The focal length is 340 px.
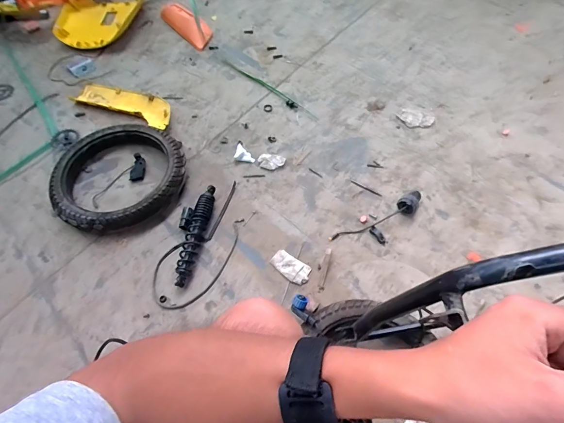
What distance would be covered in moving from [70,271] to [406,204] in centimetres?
85.5

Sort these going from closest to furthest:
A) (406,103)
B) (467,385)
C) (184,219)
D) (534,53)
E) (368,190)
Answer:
(467,385) < (184,219) < (368,190) < (406,103) < (534,53)

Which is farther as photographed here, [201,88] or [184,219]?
[201,88]

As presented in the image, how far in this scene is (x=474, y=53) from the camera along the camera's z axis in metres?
1.289

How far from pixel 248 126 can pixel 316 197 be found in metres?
0.341

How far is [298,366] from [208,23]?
4.629 feet

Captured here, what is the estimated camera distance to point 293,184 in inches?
39.10

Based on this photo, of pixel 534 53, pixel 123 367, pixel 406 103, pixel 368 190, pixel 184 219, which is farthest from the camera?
pixel 534 53

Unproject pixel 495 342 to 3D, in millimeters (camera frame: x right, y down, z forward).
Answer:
(119, 73, 192)

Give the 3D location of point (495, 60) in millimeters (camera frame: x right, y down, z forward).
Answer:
(789, -558, 1268)

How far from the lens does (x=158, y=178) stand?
38.60 inches

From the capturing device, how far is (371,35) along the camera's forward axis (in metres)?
1.339

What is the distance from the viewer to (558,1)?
1.421 m

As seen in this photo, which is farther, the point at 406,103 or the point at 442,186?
the point at 406,103

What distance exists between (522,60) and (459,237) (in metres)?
0.843

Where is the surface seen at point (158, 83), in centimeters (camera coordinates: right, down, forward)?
(-42.9, -44.6, 119.5)

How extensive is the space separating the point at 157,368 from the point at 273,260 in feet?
2.065

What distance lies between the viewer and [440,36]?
133.2 cm

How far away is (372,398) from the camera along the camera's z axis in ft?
0.694

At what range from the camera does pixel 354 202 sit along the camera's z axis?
37.94 inches

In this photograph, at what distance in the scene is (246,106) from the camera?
1148mm

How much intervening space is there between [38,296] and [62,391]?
2.261 ft

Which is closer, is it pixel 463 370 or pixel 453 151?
pixel 463 370
